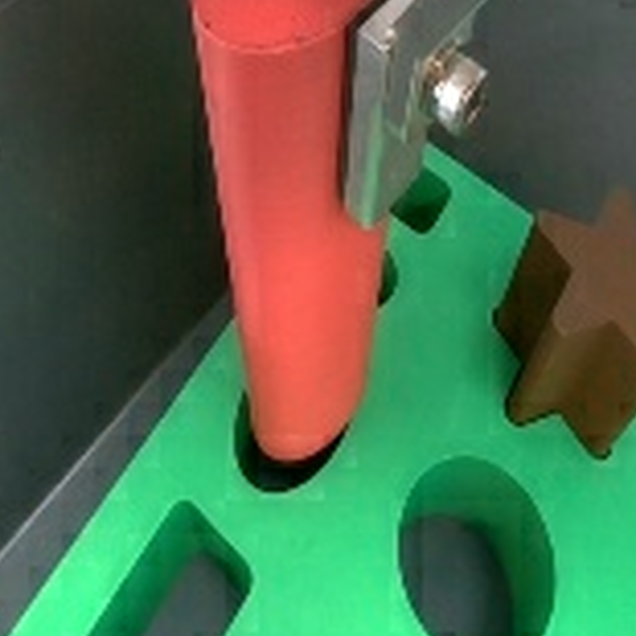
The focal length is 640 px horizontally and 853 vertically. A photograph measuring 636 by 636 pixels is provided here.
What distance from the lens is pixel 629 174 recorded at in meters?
0.300

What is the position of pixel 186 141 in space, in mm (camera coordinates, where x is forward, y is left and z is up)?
(271, 57, 57)

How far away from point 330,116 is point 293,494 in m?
0.130

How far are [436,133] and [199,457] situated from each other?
0.615ft

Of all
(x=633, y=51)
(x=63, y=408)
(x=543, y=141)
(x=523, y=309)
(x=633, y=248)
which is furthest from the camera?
(x=543, y=141)

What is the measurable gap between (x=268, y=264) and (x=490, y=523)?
0.497 ft

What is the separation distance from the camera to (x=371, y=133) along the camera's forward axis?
0.400ft

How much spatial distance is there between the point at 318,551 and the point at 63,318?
0.122 m

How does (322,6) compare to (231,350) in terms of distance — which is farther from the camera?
(231,350)

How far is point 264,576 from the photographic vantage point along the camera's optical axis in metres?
0.220

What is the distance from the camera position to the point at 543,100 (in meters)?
0.313

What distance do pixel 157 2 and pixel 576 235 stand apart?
0.538ft

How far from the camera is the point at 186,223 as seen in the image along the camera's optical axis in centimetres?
28.6

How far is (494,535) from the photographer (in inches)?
10.50

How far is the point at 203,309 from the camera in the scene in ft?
1.019

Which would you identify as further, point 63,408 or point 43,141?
point 63,408

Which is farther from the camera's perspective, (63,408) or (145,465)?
(63,408)

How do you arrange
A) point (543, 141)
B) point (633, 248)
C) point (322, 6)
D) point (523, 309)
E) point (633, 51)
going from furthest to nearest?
point (543, 141), point (633, 51), point (523, 309), point (633, 248), point (322, 6)

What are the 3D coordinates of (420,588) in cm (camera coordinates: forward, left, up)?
(26.6, -4.0, -8.0)

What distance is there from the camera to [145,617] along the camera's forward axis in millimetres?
250

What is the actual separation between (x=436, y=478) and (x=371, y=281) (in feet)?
0.293

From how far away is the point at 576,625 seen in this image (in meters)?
0.219

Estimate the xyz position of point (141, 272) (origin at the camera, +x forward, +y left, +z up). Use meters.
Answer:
(0.276, 0.077, 0.015)
